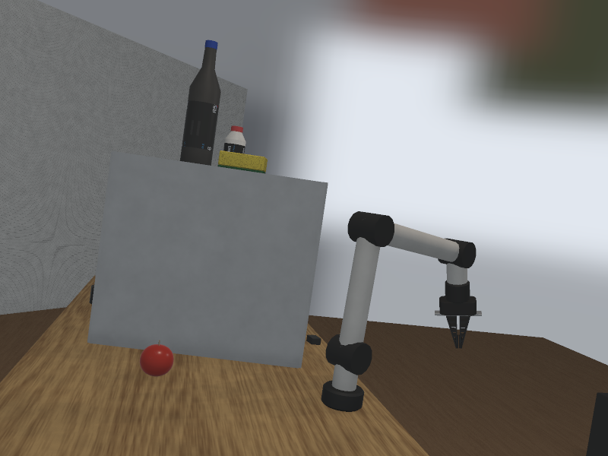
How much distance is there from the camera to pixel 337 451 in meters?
0.882

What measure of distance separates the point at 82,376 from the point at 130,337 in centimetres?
21.4

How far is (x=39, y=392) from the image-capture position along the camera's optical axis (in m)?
0.942

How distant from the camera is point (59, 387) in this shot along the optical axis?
3.193ft

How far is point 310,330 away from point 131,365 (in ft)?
2.135

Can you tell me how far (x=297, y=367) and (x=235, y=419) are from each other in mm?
353

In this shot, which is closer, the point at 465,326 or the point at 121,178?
the point at 121,178

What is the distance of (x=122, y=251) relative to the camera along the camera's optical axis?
1239 millimetres

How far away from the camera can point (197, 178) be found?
4.072ft

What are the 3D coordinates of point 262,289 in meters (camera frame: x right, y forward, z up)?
(-0.094, 1.267, -0.140)

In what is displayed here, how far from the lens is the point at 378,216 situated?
1052 mm

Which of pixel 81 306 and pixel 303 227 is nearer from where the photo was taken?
pixel 303 227

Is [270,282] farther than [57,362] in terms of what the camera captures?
Yes

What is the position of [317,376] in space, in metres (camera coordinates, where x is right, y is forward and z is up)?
(0.029, 1.243, -0.329)

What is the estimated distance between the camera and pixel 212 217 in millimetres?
1249

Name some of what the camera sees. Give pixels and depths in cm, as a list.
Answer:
- sponge (242, 162): 128.2 cm
- bottle (202, 111): 133.3 cm

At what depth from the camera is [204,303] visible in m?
1.259

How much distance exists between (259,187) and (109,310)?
1.415ft
